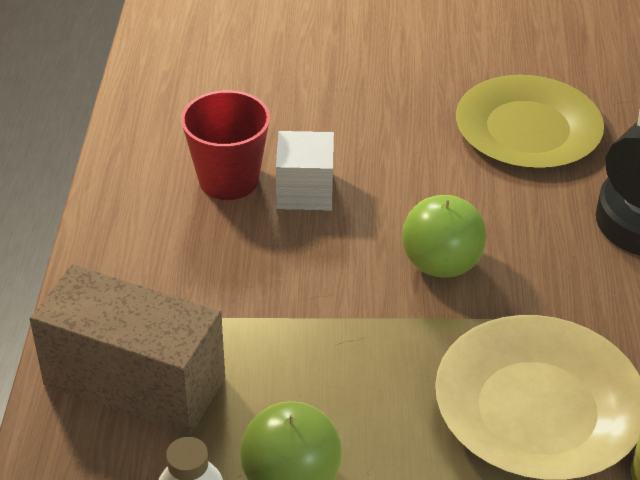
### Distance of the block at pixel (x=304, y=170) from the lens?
129.8 centimetres

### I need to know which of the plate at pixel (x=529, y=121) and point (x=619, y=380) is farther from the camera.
the plate at pixel (x=529, y=121)

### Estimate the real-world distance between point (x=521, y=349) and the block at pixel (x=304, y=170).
28.3 centimetres

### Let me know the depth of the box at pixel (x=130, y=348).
107.9 centimetres

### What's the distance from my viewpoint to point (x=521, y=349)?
118.9 centimetres

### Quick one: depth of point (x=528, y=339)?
119.2 centimetres

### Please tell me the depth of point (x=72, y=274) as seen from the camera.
114.0 centimetres

